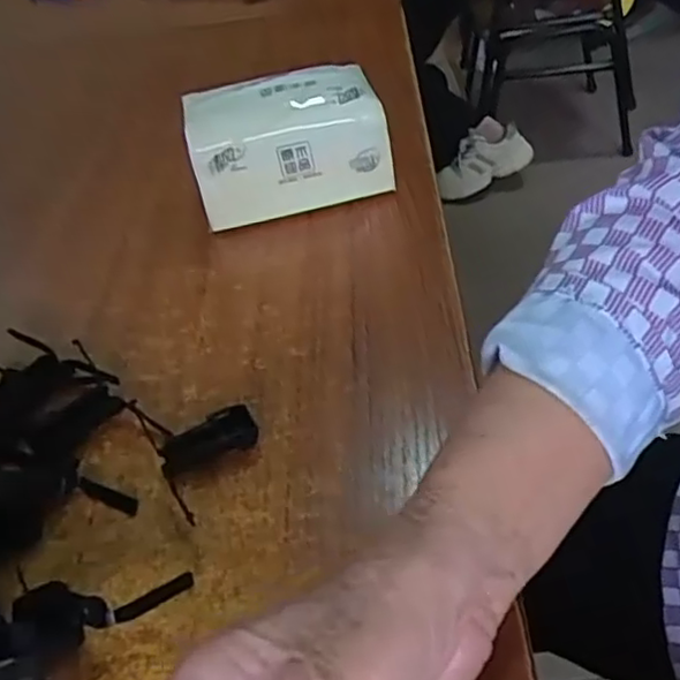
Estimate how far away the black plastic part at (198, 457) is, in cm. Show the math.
Edges: (141, 428), (259, 428)
True size ≈ 5.8 cm
Size in pixels = 259 − 141 = 118 px
Focal length ≈ 720 px
Depth = focal length × true size ÷ size in pixels = 720 × 5.8 ÷ 118 = 35.4 cm
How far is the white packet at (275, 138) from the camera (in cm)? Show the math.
Edges: (191, 165), (387, 122)
True size ≈ 14.5 cm
Size in pixels = √((387 − 191)² + (165 − 122)²) = 201 px
Depth = focal length × true size ÷ size in pixels = 720 × 14.5 ÷ 201 = 51.9 cm
